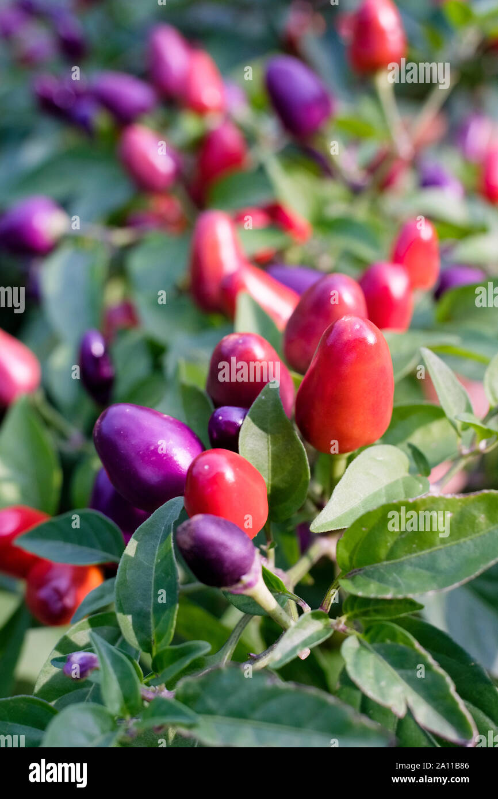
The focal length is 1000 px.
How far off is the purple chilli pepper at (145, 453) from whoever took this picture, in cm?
19.5 centimetres

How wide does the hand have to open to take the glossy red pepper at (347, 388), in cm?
1.8 centimetres

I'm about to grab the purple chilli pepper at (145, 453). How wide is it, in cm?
1.8 centimetres

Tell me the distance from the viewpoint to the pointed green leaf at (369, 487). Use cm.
19.3 centimetres

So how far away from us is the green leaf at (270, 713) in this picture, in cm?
16.6 centimetres

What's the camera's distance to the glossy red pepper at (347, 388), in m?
0.193 metres

